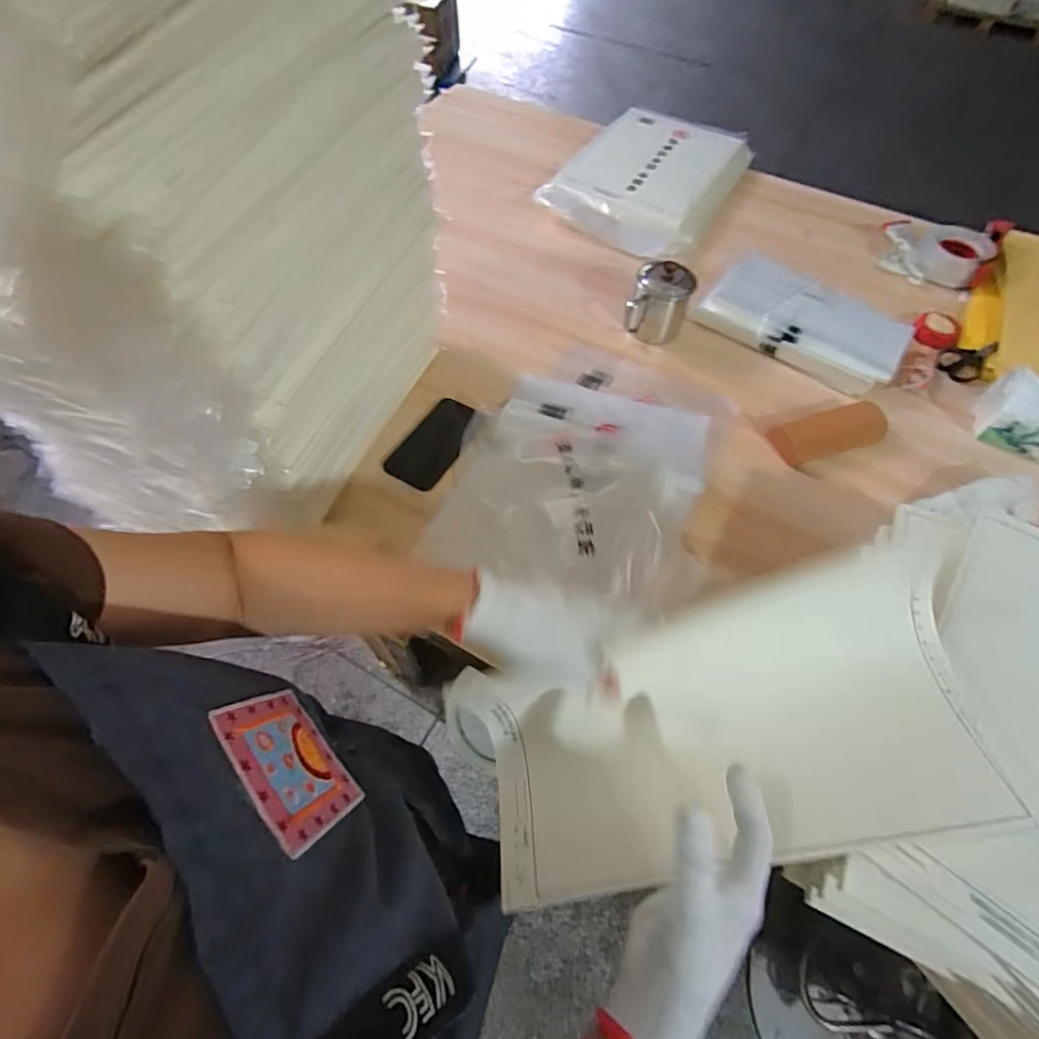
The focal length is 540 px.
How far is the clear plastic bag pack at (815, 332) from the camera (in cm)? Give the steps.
Edges: (715, 282), (899, 369)
True span ≈ 33.0 cm
Span in pixels = √((899 − 715)² + (369 − 282)²) = 204 px
Distance from the camera = focal length × true span / span in pixels = 540 × 33.0 / 204 = 87.4 cm
